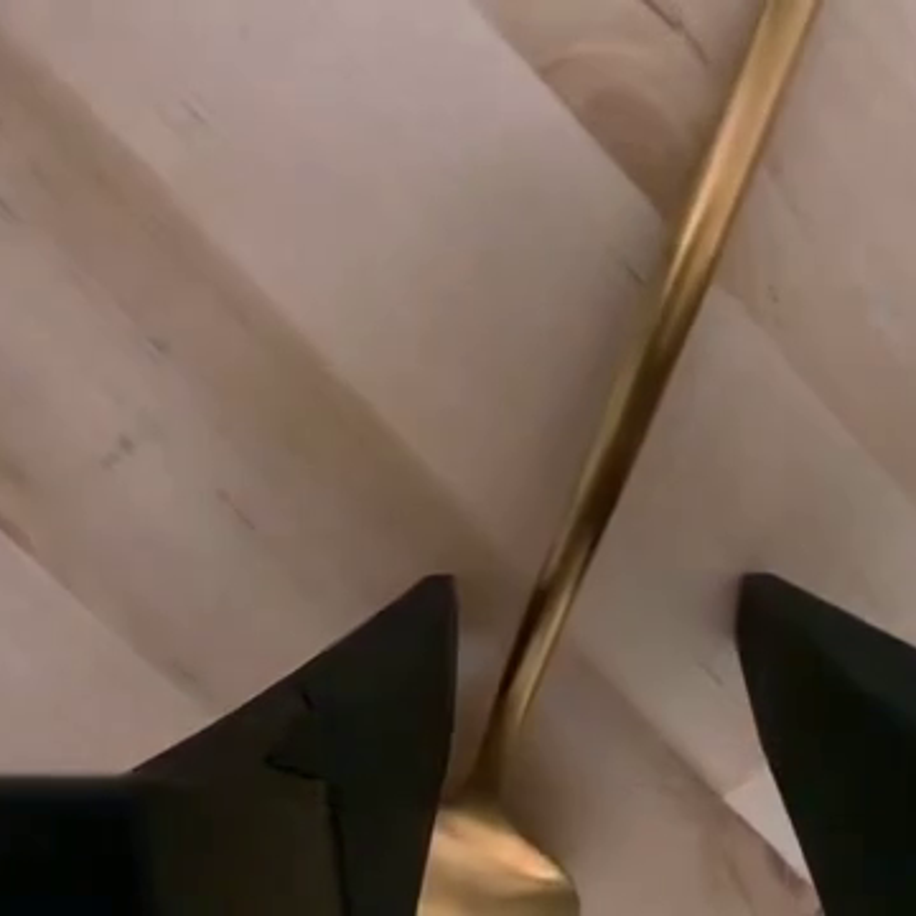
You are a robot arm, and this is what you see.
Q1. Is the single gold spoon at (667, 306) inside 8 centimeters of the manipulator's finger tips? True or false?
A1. True.

